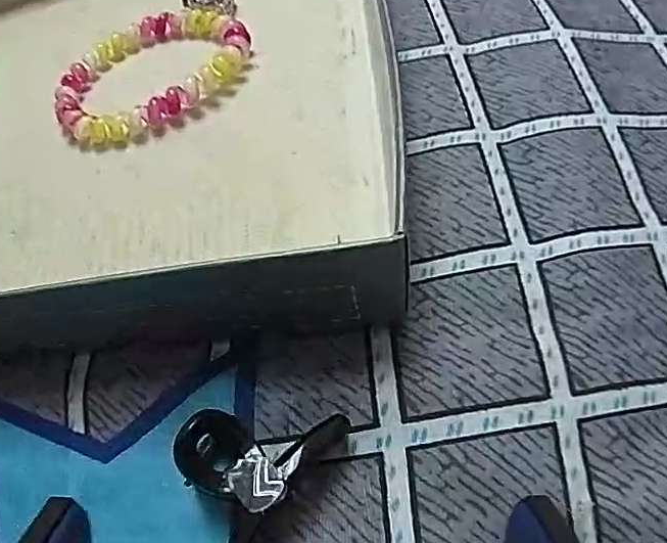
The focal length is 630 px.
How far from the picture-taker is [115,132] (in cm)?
19.3

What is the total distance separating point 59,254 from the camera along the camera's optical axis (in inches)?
6.86

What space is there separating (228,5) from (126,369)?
14.7 cm

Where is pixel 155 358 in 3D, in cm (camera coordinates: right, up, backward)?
(-4.5, -2.1, -15.2)

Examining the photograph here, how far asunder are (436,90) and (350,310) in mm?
89

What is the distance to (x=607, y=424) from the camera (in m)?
0.130

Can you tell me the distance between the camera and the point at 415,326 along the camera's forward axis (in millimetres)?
148

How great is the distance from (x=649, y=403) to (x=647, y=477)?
0.018 m

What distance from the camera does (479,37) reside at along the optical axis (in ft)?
0.677

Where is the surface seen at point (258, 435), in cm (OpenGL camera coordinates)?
(-1.7, -3.7, -13.9)

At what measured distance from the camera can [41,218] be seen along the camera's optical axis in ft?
0.601

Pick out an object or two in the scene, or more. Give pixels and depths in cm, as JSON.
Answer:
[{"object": "black hair clip", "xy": [257, 487], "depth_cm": 12.0}, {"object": "tray", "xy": [67, 328], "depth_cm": 14.3}]

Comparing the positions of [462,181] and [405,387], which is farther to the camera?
[462,181]

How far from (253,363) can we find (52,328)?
51 mm

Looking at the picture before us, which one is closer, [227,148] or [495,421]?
[495,421]

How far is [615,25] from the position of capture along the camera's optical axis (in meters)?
0.205

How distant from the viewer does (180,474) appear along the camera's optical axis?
0.449 ft

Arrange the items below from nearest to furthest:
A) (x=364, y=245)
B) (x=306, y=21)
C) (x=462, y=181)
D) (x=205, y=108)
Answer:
1. (x=364, y=245)
2. (x=462, y=181)
3. (x=205, y=108)
4. (x=306, y=21)
